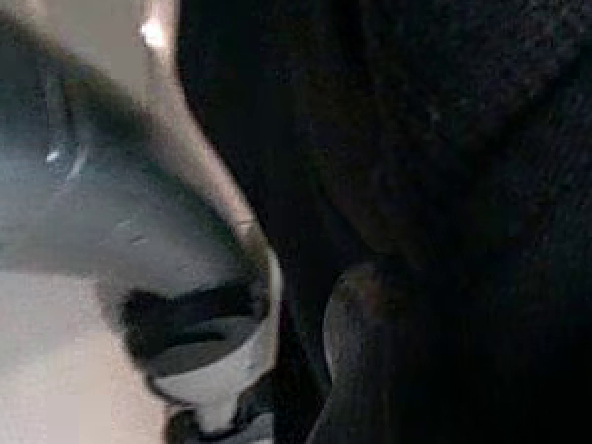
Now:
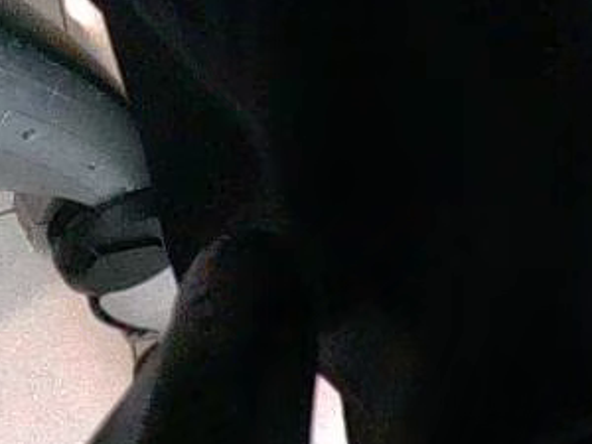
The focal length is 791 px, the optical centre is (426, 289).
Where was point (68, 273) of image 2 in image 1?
[133, 355]
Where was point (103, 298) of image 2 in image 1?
[162, 379]
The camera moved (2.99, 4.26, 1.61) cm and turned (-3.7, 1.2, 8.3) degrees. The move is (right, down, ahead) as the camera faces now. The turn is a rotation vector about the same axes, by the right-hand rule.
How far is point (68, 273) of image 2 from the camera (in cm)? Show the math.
Same point in image 1: (133, 355)
Lens distortion: small
With the camera's turn undone = (133, 355) rotated by (3.7, -1.2, -8.3) degrees = (125, 347)
Disparity in y = 347 - 273 = 74 px
Pixels from centre = 347 - 289 = 58 px
Depth = (focal length * move down - pixels from centre * move ahead) / disparity = (791 * 4.26 - 58 * 1.61) / 74 = (3369.66 - 93.38) / 74 = 3276.28 / 74 = 44.3 cm
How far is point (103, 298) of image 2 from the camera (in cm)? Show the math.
Same point in image 1: (162, 379)
Lens distortion: small
With the camera's turn undone = (162, 379) rotated by (3.7, -1.2, -8.3) degrees = (157, 366)
Disparity in y = 366 - 298 = 68 px
Pixels from centre = 366 - 289 = 77 px
Depth = (focal length * move down - pixels from centre * move ahead) / disparity = (791 * 4.26 - 77 * 1.61) / 68 = (3369.66 - 123.97) / 68 = 3245.69 / 68 = 47.7 cm
